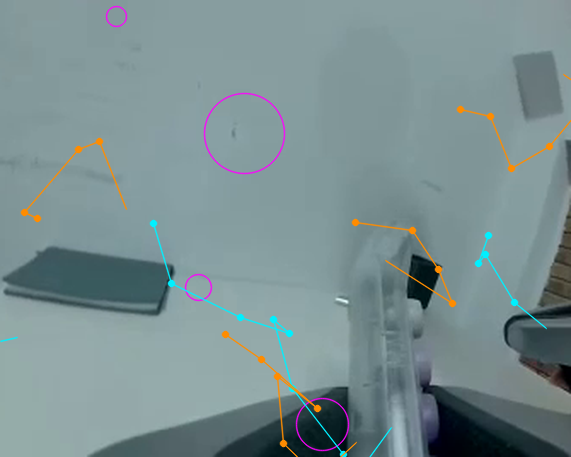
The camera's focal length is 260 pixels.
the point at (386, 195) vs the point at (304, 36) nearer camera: the point at (304, 36)
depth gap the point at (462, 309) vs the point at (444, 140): 15.8 cm
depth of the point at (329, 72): 48.5 cm
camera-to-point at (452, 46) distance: 53.5 cm
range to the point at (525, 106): 63.7 cm
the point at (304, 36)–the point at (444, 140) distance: 42.3 cm
